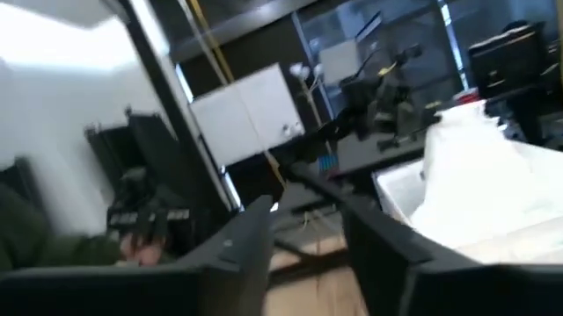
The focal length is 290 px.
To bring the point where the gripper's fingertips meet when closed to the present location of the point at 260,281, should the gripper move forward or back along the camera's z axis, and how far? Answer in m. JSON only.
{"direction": "back", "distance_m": 0.028}

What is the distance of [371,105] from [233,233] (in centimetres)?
51.3

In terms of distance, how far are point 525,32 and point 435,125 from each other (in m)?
2.373

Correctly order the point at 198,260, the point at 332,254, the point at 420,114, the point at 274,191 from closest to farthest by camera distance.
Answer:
1. the point at 198,260
2. the point at 420,114
3. the point at 332,254
4. the point at 274,191

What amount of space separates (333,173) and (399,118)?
26.43 inches

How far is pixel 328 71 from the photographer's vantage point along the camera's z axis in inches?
134.62

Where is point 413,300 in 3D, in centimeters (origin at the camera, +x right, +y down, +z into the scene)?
(2.8, 3.0, 6.1)

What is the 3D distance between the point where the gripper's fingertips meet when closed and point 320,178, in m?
0.736

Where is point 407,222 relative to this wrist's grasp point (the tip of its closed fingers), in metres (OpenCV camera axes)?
(0.209, 0.094, 0.392)

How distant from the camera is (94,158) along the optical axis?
2917 mm

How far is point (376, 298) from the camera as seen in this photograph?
0.259 ft

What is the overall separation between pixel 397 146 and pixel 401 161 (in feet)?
0.286

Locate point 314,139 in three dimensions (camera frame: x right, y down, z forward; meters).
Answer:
(0.083, -0.054, 0.771)

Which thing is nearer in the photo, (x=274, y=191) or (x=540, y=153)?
(x=540, y=153)

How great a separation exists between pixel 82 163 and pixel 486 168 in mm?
3327

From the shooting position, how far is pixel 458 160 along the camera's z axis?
0.496m

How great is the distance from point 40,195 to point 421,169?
127.09 inches

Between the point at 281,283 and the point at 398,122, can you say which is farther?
the point at 281,283

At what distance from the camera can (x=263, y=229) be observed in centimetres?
7.9

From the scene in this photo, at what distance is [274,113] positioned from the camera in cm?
357.8

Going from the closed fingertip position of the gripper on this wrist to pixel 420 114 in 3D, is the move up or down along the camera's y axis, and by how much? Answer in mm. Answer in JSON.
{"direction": "up", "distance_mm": 102}

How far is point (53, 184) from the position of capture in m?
2.665

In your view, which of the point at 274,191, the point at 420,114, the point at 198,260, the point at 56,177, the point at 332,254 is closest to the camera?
the point at 198,260

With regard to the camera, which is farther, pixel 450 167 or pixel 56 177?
pixel 56 177

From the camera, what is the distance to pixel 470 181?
48.4cm

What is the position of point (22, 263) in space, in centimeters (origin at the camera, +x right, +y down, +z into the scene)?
(-42.1, 16.9, 45.4)

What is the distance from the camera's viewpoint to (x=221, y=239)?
0.070m
